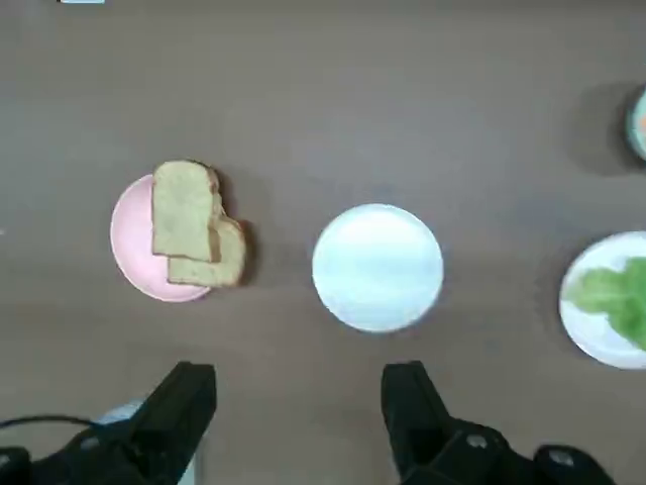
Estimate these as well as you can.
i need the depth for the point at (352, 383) 0.607 m
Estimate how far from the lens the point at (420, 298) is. 0.566 m
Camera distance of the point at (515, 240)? 0.547 m
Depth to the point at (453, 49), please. 0.529 m
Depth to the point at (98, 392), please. 0.680 m
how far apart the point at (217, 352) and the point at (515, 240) 0.486 m
